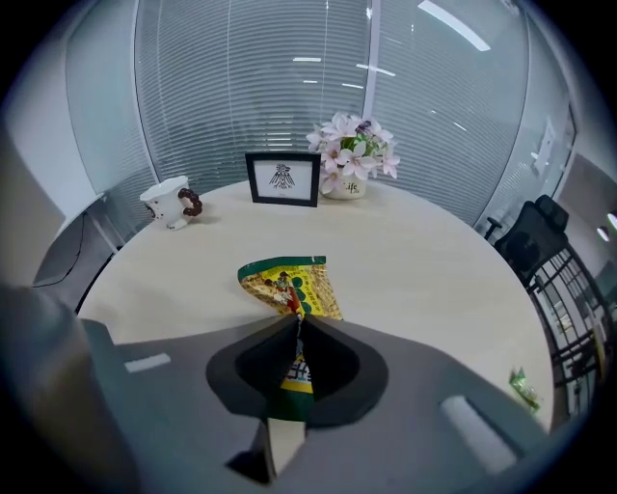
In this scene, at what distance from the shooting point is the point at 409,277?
183mm

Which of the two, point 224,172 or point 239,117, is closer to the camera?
point 239,117

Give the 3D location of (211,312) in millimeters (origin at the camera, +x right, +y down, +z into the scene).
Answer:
(-108, 76, 139)

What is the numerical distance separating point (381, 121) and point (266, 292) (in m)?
0.69

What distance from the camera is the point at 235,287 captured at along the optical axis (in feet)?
0.54

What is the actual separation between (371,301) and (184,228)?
0.35 metres

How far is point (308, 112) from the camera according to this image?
17.53 inches

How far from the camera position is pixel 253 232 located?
24.3cm

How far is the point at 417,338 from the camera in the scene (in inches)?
4.80

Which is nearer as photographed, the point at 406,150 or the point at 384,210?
the point at 384,210

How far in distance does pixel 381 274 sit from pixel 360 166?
0.641 feet

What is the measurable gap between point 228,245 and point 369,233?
24.2cm

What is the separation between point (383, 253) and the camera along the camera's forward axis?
217 mm

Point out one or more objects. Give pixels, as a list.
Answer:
- yellow-and-green snack packet (290, 283)
- small green bar (523, 388)

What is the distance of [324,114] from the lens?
1.468 ft

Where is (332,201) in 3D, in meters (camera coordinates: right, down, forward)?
(0.059, -0.104, 0.336)

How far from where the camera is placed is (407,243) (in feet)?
0.77

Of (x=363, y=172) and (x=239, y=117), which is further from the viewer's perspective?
(x=239, y=117)
